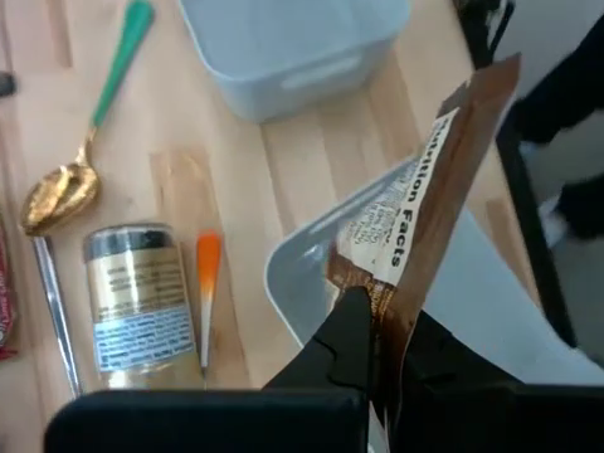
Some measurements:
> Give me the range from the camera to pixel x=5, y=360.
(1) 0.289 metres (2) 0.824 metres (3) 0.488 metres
(1)
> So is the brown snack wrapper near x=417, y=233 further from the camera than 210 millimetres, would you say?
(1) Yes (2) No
(2)
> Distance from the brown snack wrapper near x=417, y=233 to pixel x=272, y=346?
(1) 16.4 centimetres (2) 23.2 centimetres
(2)
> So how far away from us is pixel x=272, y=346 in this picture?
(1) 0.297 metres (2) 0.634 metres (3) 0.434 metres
(1)
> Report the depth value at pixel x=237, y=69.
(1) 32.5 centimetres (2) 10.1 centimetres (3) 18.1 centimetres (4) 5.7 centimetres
(1)
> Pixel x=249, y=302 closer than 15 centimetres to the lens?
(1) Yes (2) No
(2)
